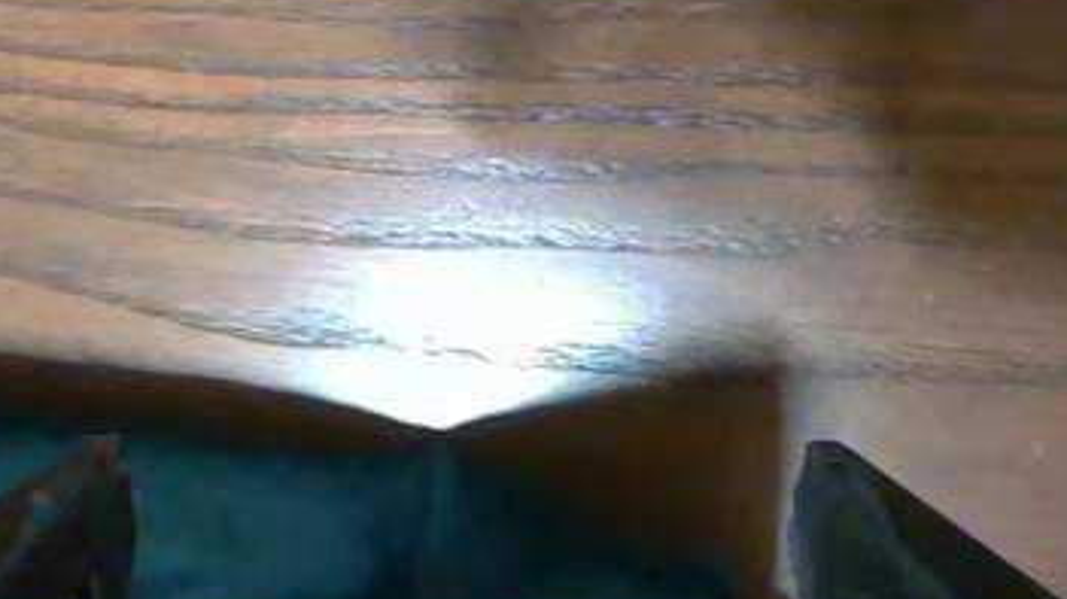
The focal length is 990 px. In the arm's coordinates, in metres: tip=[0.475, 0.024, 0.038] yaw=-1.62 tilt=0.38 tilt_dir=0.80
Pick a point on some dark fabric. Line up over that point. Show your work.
Dark fabric: pixel (354, 582)
Going straight down, the gripper lands at: (558, 345)
Error right in the image: about -0.032 m
Error up in the image: about -0.043 m
Image right, in the arm's axes = (cos(yaw), sin(yaw)) = (cos(-1.62), sin(-1.62)) = (-0.049, -0.999)
Image up, in the arm's axes = (-sin(yaw), cos(yaw)) = (0.999, -0.049)
Move = error right * image right + error up * image up = -0.032 * (-0.049, -0.999) + (-0.043) * (0.999, -0.049) = (-0.041, 0.034) m
Goal = tip + move = (0.475, 0.024) + (-0.041, 0.034) = (0.434, 0.058) m
Distance to move = sqrt((-0.041)^2 + 0.034^2) = 0.053 m
Lined up already (within 0.02 m)? 0.053 >= 0.02, so no
